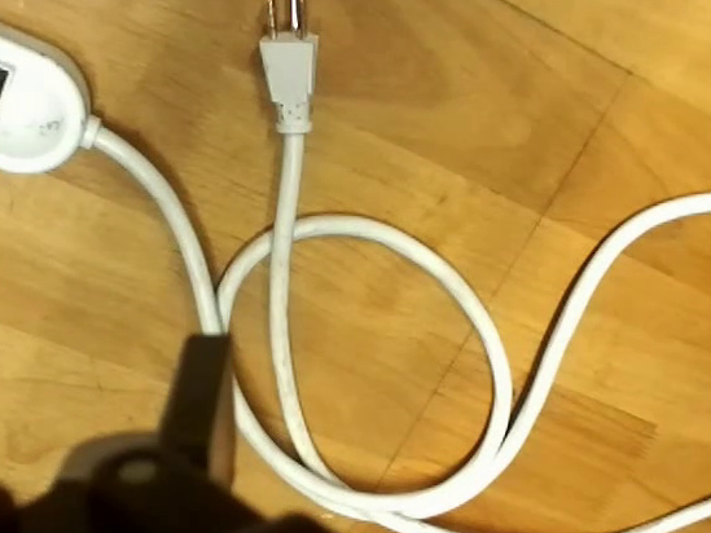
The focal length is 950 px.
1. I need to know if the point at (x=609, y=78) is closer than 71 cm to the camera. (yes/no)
yes
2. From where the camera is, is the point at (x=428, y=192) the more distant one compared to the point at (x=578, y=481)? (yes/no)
no
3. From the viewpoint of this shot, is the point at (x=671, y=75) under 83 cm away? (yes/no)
yes
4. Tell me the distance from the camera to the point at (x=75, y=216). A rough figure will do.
42 cm
